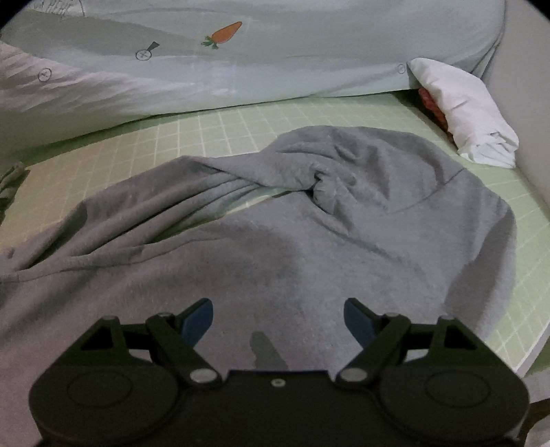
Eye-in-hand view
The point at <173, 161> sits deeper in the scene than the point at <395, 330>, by 0.21 metres.
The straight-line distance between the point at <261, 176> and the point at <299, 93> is 0.29 metres.
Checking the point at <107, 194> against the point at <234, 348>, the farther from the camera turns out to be the point at <107, 194>.
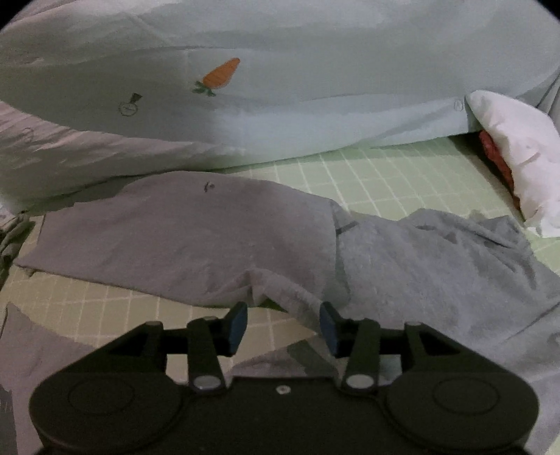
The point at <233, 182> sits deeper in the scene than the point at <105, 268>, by 0.09 metres.
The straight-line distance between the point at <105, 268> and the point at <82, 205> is 0.19 metres.
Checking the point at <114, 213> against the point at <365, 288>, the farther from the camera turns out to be the point at <114, 213>.
